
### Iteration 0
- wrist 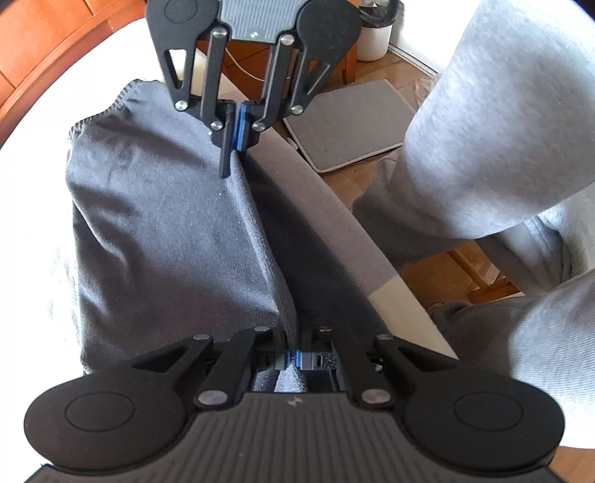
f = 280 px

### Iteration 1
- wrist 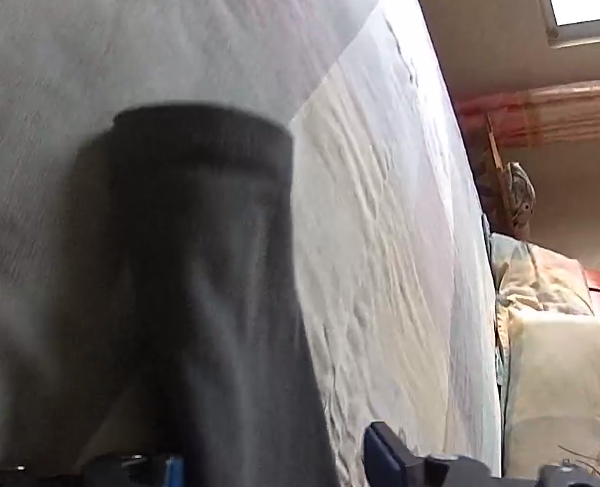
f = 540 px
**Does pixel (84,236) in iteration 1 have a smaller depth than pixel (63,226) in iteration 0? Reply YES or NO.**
YES.

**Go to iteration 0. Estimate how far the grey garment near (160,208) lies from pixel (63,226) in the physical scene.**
~12.4 cm.

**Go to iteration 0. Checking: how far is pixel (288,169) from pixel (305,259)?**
~6.2 cm.

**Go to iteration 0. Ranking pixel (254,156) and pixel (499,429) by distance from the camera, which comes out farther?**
Pixel (254,156).

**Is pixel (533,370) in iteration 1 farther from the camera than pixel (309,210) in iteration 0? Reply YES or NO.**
YES.

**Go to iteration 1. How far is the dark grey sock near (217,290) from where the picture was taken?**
~12.6 cm.

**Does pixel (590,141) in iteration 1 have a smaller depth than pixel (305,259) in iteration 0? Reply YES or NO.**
NO.

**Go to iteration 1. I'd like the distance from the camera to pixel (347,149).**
~30.2 cm.

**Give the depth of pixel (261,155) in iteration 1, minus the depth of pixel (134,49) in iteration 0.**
-14.1 cm.

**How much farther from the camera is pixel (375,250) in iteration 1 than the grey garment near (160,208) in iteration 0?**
13.4 cm.

